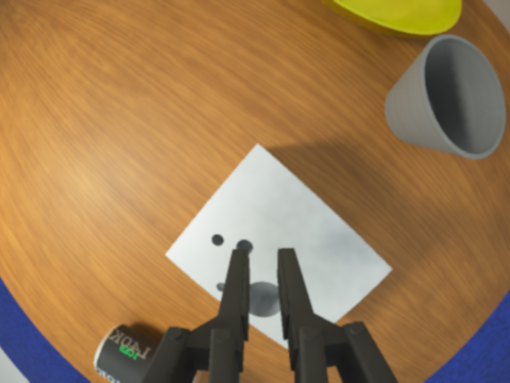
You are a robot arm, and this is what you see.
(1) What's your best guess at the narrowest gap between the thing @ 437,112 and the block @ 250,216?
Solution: 78 mm
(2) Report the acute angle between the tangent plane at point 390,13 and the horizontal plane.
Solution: 0°
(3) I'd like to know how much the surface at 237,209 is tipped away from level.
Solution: 0°
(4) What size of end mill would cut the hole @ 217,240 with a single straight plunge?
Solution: 8 mm
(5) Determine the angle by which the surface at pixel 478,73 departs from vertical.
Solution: 9°
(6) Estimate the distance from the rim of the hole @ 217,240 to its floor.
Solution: 16 mm
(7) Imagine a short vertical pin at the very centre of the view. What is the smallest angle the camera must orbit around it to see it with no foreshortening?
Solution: 81°
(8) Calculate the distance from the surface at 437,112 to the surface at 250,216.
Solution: 192 mm
